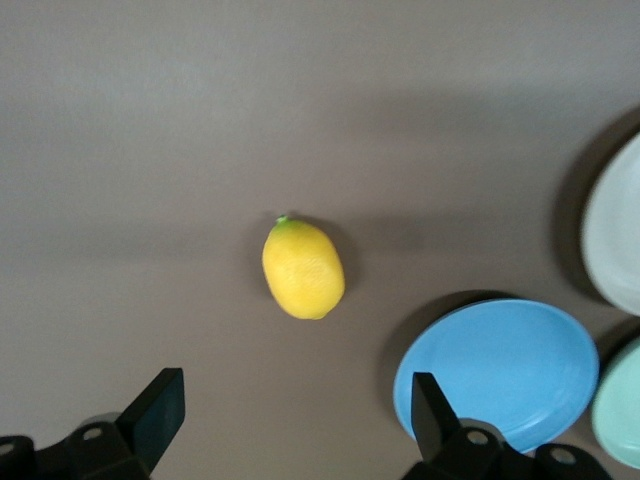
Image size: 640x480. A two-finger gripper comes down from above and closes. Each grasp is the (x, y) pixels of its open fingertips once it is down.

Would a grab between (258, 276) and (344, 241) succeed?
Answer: Yes

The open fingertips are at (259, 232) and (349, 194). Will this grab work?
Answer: No

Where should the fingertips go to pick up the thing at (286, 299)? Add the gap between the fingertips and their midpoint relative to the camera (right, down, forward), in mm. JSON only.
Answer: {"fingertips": [[261, 285], [346, 245]], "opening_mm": 83, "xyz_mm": [-17, 18, 334]}

